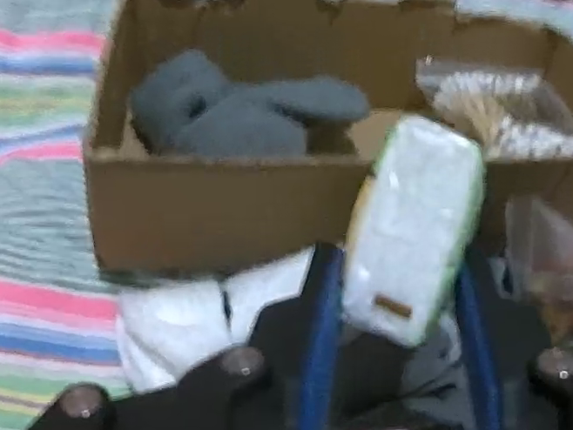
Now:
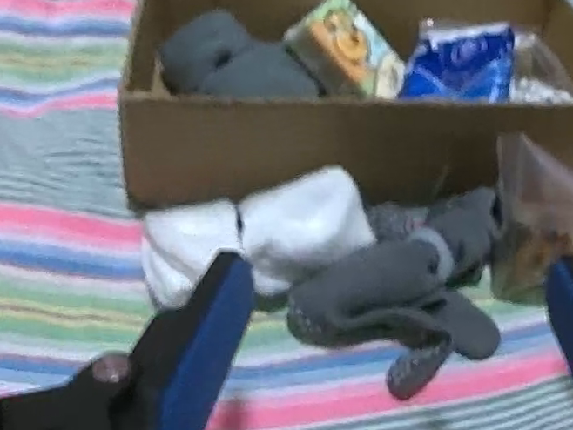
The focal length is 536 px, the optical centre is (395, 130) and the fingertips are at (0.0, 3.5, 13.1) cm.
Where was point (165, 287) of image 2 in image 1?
[145, 382]
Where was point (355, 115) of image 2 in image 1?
[353, 178]
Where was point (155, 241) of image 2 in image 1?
[131, 328]
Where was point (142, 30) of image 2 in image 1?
[111, 73]
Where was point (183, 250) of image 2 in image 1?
[164, 343]
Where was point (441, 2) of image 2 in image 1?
[438, 41]
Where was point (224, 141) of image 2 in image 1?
[205, 207]
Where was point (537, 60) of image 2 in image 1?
[542, 103]
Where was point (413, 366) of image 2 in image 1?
out of view
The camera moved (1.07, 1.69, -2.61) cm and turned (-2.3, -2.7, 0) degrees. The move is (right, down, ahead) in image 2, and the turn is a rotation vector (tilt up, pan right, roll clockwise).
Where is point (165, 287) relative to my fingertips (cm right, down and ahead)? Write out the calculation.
Match in image 1: (145, 382)
Lens distortion: too large to triangulate
Depth ≈ 17.7 cm
Right of the camera ≈ -8.4 cm
Down from the camera ≈ 5.7 cm
From the fingertips = (right, down, depth) - fingertips = (-8.4, 5.7, 17.7) - (0.0, 3.5, 13.1) = (-8.4, 2.2, 4.6) cm
Between the fingers? no
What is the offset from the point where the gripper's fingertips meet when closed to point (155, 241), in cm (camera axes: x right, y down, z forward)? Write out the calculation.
Match in image 1: (131, 328)
Lens distortion: too large to triangulate
Depth ≈ 18.3 cm
Right of the camera ≈ -9.0 cm
Down from the camera ≈ 4.2 cm
From the fingertips = (right, down, depth) - fingertips = (-9.0, 4.2, 18.3) - (0.0, 3.5, 13.1) = (-9.0, 0.7, 5.2) cm
Between the fingers? no
